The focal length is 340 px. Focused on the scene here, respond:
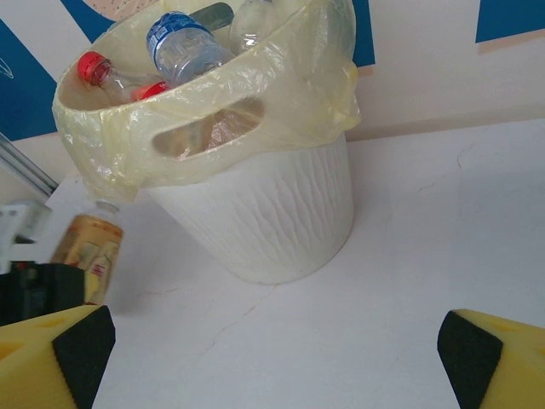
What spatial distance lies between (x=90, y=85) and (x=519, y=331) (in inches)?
15.10

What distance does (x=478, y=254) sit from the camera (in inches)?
14.99

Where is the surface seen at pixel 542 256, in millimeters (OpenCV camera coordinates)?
(292, 56, 356)

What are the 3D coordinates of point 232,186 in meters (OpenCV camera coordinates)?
(-0.033, -0.015, 0.284)

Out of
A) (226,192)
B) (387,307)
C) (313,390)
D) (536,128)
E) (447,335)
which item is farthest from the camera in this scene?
(536,128)

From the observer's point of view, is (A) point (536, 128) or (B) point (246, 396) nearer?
(B) point (246, 396)

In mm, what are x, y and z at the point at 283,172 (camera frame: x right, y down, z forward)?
(11, -28, 292)

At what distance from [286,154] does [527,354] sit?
228 millimetres

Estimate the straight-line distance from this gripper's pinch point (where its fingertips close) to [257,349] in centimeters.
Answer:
33.0

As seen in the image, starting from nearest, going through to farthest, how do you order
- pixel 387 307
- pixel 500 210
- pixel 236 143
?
pixel 236 143 → pixel 387 307 → pixel 500 210

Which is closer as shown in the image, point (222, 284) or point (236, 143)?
point (236, 143)

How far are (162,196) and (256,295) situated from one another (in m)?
0.20

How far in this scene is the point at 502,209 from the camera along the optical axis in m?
0.41

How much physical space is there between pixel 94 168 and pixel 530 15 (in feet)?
1.66

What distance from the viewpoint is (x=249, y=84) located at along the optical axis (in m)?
0.22

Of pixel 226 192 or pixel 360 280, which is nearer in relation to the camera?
pixel 226 192

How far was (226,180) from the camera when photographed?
0.28 metres

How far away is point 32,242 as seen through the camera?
33.6 centimetres

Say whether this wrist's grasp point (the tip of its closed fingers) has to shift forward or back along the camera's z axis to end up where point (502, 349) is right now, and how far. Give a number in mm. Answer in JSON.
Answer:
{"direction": "back", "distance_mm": 25}

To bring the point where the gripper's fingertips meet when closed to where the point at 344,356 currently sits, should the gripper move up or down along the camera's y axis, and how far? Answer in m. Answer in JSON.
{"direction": "down", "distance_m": 0.130}

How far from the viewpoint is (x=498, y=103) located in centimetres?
48.3

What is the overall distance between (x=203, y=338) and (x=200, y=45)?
33.9cm

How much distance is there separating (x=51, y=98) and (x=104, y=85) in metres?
0.39

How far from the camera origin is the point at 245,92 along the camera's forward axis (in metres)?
0.22

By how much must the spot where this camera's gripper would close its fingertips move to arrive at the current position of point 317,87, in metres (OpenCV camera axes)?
(0.032, -0.118, 0.147)

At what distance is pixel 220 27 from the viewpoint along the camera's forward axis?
42.2cm

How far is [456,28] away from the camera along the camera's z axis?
16.48 inches
